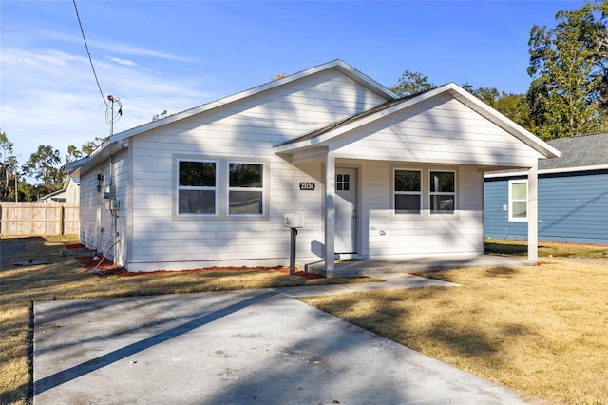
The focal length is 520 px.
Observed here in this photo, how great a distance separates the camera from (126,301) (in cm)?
764

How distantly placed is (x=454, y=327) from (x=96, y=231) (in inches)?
501

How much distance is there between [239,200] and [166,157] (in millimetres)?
1828

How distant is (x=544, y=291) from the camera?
8758 mm

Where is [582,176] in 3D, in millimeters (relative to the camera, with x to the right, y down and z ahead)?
(9956, -933, 18484)

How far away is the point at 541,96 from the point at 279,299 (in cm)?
3287

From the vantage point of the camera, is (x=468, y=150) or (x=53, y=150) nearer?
(x=468, y=150)

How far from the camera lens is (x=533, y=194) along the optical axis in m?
12.1

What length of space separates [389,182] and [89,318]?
26.8ft

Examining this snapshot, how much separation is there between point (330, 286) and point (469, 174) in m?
6.43

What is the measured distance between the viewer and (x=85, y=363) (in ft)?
15.1

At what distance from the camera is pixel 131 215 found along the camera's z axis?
416 inches

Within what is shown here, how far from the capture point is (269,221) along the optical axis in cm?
1178

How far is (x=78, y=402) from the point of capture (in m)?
3.70

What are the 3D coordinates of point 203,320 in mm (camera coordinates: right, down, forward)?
(-1254, 1480, 6477)

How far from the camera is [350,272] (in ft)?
34.0

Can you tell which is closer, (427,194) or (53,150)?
(427,194)

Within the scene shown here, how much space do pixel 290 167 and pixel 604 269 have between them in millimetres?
7387

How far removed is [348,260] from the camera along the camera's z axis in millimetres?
12031

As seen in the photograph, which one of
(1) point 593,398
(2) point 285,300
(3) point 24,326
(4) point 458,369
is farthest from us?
(2) point 285,300

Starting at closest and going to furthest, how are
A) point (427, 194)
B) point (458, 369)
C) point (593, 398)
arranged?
point (593, 398), point (458, 369), point (427, 194)

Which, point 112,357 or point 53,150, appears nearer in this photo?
point 112,357

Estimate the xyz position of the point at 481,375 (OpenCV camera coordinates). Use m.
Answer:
(1.53, 1.49, 4.46)
